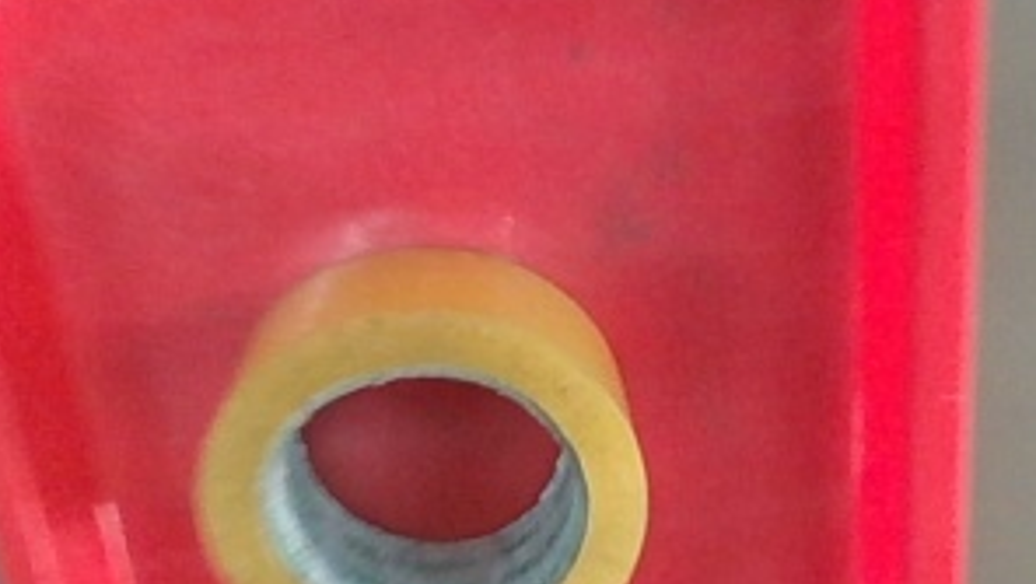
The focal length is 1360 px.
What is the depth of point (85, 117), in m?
0.343
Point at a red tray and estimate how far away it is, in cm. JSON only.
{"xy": [523, 50], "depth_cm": 34.6}
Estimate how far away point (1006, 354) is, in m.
0.393
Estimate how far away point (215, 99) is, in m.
0.345
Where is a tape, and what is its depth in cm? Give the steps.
Location: (488, 305)
Edge pixels: (197, 472), (645, 472)
Size in pixels = 645 - 197 = 448 px
Real size: about 11.3 cm
Depth = focal length * real size / size in pixels = 1360 * 11.3 / 448 = 34.3 cm
